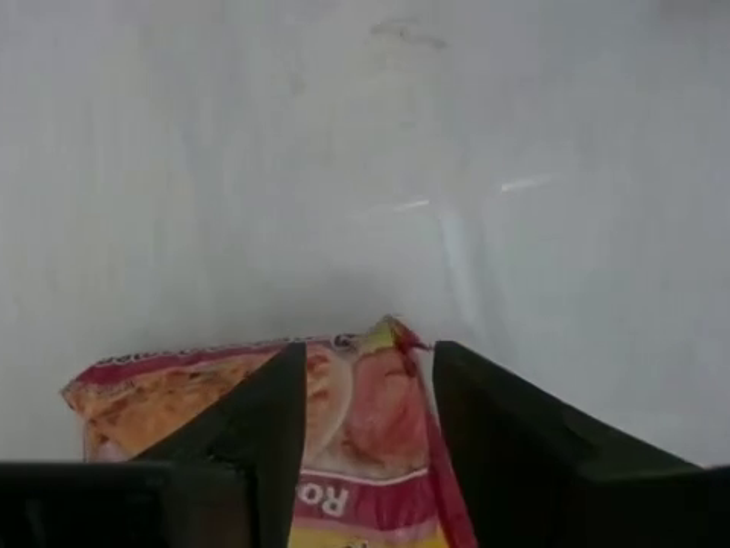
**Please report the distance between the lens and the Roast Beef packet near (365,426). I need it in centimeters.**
15.0 cm

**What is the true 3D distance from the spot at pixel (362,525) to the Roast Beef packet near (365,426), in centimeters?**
3.0 cm

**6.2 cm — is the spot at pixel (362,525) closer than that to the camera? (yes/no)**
No

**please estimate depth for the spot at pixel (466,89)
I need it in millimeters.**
201 mm

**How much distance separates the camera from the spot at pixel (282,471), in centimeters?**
7.4 cm

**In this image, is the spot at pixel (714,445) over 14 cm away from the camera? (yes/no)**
Yes

